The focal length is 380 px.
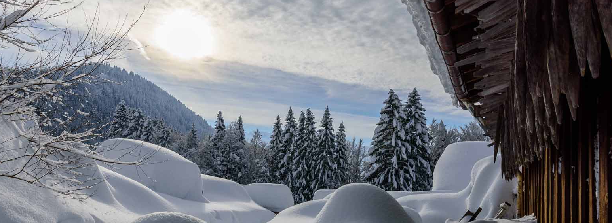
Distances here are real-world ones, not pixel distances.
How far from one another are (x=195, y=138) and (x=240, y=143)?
7070mm

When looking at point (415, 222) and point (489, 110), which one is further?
point (489, 110)

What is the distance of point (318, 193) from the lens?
19895 mm

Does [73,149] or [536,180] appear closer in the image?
[536,180]

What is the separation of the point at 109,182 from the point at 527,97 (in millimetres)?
9928

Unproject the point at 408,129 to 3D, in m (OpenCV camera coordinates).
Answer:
(7.22, 1.30, 27.33)

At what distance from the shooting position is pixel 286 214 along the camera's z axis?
7570mm

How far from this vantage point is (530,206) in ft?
20.0

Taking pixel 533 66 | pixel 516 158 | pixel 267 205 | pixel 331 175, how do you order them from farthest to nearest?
pixel 331 175 → pixel 267 205 → pixel 516 158 → pixel 533 66

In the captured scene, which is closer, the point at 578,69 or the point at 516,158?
the point at 578,69

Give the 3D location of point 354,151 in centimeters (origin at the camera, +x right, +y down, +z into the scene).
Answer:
(649, 538, 5145)

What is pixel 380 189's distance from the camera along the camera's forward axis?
454cm

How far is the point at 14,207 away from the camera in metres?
4.89

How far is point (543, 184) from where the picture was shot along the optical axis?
4.39 metres

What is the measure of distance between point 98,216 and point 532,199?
7.12 metres

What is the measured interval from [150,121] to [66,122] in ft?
111

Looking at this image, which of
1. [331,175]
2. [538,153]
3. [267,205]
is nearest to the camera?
[538,153]

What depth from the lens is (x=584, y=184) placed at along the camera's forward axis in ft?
8.24

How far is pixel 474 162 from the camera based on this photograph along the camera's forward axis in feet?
57.9

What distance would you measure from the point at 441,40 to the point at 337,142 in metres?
31.5

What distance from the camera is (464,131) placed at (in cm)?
4028

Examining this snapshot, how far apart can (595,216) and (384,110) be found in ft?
84.1

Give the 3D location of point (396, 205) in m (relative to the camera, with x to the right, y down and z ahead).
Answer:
(1.02, 1.07, 4.34)
